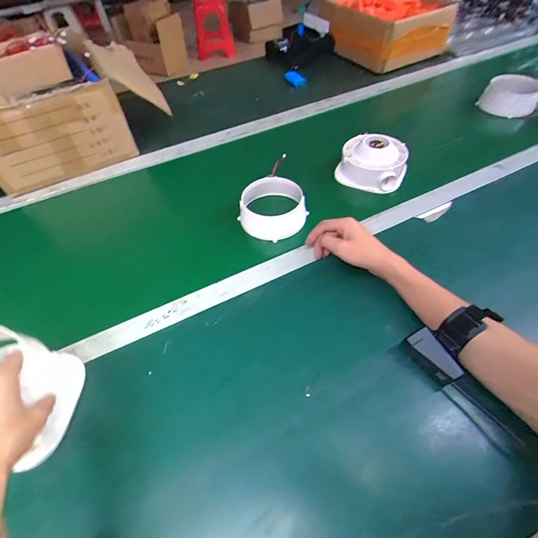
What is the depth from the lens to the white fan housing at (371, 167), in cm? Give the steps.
Opposite edges: (335, 168), (407, 168)
Real size parallel to the image plane ≈ 15.2 cm
Size in the image = 407 − 335 = 72 px
Focal length ≈ 310 px
Depth = focal length × real size ÷ size in the image = 310 × 15.2 ÷ 72 = 65.4 cm
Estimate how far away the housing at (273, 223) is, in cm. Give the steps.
Opposite edges: (239, 213), (308, 213)
Real size parallel to the image plane ≈ 13.2 cm
Size in the image = 308 − 239 = 69 px
Depth = focal length × real size ÷ size in the image = 310 × 13.2 ÷ 69 = 59.3 cm
